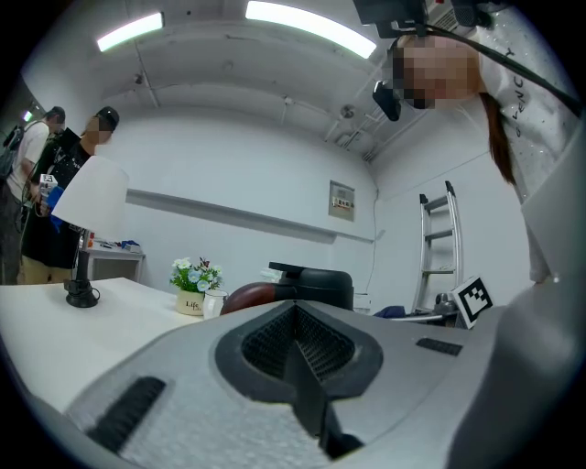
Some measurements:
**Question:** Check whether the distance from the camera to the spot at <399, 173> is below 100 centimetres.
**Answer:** No.

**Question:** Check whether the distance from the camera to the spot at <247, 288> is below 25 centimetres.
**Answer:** Yes.

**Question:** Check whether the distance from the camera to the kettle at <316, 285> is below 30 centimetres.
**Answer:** Yes.

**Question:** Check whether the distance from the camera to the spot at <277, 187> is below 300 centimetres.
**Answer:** Yes.

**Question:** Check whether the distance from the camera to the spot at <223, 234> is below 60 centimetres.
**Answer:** No.

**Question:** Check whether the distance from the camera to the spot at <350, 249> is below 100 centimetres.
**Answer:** No.

